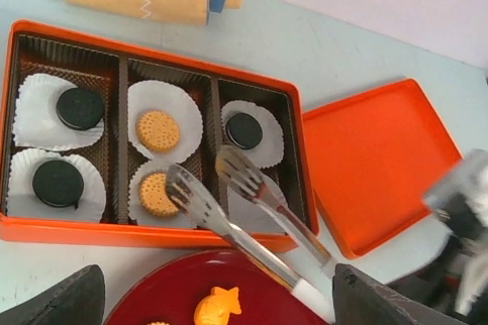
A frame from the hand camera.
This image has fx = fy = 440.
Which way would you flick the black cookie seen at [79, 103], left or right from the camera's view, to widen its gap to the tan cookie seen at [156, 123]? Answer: Left.
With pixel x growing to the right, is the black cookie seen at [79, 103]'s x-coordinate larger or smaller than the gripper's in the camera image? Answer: Smaller.
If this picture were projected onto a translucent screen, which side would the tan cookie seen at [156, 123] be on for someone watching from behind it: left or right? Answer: Right.
